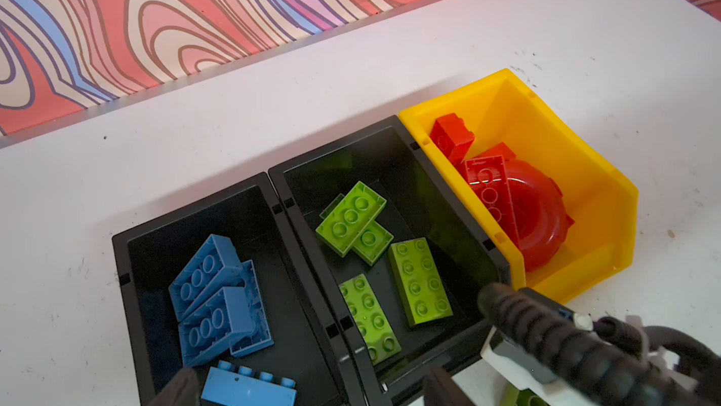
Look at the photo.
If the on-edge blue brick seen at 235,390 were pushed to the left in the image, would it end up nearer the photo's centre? No
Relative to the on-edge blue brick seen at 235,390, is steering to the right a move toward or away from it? Away from
